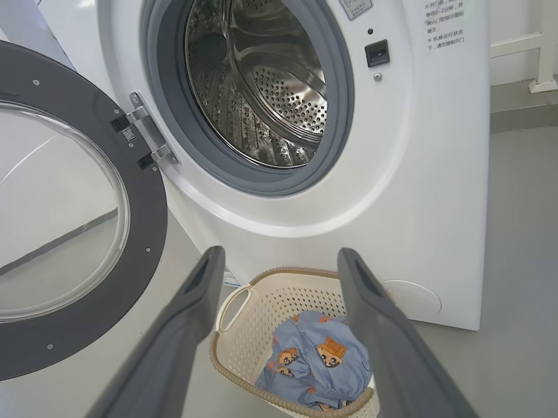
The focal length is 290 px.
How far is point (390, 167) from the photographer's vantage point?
1.107 feet

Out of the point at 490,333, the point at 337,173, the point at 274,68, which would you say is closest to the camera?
the point at 337,173

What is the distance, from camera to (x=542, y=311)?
45.2 centimetres

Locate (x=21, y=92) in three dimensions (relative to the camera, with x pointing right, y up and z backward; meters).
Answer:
(-0.348, 0.158, -0.361)

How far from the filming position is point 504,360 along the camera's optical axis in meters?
0.42

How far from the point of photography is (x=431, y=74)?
9.90 inches

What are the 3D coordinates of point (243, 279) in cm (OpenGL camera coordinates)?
(-8.7, -17.3, -69.3)

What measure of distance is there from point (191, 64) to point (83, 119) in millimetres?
188

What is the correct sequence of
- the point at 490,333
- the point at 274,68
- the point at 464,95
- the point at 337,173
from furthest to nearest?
the point at 274,68 > the point at 490,333 > the point at 337,173 > the point at 464,95

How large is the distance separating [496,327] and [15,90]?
0.79 metres

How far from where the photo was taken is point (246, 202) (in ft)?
1.69

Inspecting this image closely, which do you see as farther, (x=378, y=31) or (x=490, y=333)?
(x=490, y=333)

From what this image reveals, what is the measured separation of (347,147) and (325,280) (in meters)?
0.26

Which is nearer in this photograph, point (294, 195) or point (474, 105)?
point (474, 105)

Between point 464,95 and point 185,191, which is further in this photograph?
point 185,191

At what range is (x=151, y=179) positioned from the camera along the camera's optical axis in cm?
49.8

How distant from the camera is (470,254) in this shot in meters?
0.35

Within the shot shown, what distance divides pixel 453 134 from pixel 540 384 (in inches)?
14.84

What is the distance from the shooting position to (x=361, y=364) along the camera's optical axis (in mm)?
418

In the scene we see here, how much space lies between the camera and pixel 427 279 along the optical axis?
41.6cm

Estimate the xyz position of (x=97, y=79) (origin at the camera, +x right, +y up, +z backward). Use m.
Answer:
(-0.306, 0.218, -0.463)

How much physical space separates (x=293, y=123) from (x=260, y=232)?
0.868 feet

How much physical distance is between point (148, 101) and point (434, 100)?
1.353 feet
